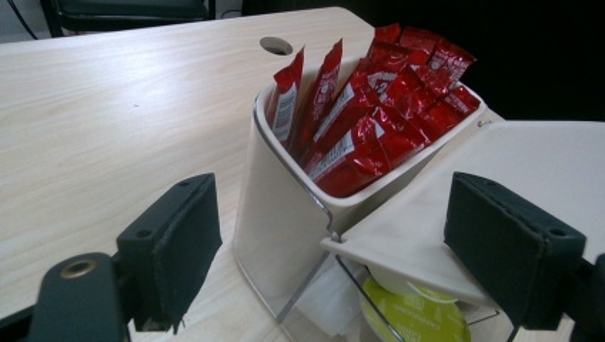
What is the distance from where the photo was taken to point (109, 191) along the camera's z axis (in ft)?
0.78

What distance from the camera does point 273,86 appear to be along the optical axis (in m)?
0.15

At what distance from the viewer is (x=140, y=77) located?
32.8 centimetres

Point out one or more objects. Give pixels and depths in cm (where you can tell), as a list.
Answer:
- red sachets (371, 120)
- clear organiser (300, 235)
- white lid (501, 171)
- yellow-green capsule (417, 321): 14.3 cm

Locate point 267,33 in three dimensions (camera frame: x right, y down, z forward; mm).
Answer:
(-53, -208, 465)

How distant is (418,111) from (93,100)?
291mm

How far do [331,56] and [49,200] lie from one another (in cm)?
22.5

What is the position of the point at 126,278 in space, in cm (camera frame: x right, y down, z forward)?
(-3.5, 2.1, 6.1)

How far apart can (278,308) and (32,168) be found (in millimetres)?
214

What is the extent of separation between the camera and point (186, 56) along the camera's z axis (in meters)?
0.37

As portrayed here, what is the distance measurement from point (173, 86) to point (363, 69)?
248mm

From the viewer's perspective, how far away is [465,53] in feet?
0.66

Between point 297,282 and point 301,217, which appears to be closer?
point 301,217

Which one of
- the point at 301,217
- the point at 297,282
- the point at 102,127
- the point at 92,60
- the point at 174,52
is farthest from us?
the point at 174,52

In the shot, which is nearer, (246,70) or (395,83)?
(395,83)

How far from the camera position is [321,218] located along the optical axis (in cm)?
11.9

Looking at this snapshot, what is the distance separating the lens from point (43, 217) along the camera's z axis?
0.703ft

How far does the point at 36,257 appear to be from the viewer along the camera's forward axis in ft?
0.65
